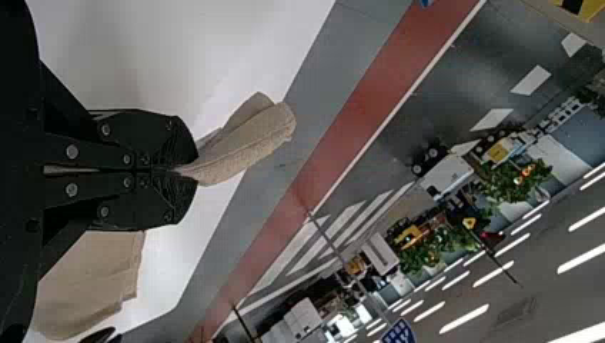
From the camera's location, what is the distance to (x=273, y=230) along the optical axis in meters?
3.591

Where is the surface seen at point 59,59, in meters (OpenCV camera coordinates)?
(-0.229, -0.104, 0.287)

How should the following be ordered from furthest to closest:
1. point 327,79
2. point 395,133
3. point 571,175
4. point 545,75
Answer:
point 571,175, point 545,75, point 395,133, point 327,79

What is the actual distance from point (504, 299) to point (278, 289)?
4.406 m

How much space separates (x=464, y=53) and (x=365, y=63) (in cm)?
148.8

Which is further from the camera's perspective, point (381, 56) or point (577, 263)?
point (577, 263)

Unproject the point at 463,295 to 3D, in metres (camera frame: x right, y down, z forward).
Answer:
(4.231, 3.294, 8.091)

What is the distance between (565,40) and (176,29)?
6811 millimetres

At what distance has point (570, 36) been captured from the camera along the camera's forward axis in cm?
495.1

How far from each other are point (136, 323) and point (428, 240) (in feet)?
38.842

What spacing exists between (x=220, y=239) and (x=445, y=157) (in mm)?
3689

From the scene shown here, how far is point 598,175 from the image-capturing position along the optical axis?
10.031m

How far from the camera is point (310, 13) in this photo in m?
0.417

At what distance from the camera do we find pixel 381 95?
2.592 metres

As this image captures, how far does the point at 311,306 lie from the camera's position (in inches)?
322.12

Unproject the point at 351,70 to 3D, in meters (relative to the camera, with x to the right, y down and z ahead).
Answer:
(0.327, -0.664, 2.062)

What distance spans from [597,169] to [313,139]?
13.163 metres

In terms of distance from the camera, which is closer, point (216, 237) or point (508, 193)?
point (216, 237)

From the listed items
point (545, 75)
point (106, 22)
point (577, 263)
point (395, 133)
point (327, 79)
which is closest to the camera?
point (106, 22)

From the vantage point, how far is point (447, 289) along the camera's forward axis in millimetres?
10402

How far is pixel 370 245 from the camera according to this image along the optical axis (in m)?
7.673

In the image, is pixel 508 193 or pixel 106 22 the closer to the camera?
pixel 106 22

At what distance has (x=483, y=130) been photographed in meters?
6.847
